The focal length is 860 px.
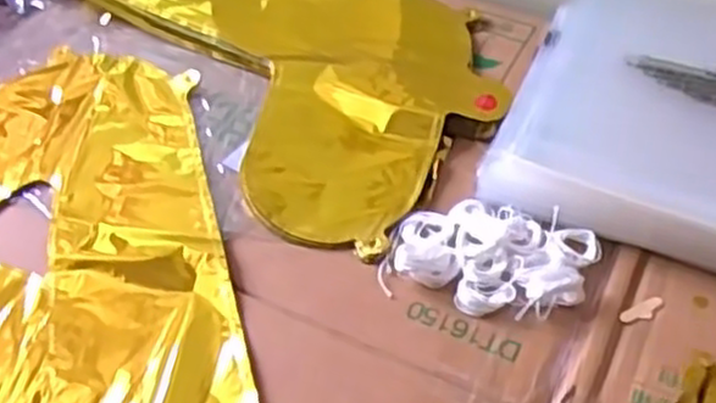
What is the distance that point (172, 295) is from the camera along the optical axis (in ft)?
1.604

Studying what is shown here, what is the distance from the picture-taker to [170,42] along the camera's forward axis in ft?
2.164

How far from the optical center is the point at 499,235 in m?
0.511

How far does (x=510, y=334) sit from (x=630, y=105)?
0.599ft

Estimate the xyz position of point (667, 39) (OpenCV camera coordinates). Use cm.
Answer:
(20.6, -10.8, 60.5)

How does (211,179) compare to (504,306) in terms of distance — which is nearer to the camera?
(504,306)

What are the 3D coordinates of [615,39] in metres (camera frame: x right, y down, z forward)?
(0.172, -0.109, 0.607)

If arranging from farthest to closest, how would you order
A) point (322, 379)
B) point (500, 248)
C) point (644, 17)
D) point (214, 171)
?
point (644, 17), point (214, 171), point (500, 248), point (322, 379)

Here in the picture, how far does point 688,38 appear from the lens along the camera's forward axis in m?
0.605

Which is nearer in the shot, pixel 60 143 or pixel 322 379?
pixel 322 379

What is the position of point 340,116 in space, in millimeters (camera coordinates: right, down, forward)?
(-13, -57, 586)

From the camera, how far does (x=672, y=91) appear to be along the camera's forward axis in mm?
576

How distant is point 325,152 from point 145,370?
0.185 meters

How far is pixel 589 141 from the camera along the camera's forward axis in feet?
1.761

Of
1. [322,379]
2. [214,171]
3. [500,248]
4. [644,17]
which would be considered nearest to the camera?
[322,379]

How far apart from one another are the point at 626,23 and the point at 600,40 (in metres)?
0.022

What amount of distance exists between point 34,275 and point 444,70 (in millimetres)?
311

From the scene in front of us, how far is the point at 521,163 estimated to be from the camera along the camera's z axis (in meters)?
0.512

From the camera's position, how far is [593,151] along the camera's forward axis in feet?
1.739

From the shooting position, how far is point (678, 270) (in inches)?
19.96

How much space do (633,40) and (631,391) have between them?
0.848ft

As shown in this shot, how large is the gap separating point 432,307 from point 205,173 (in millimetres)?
171
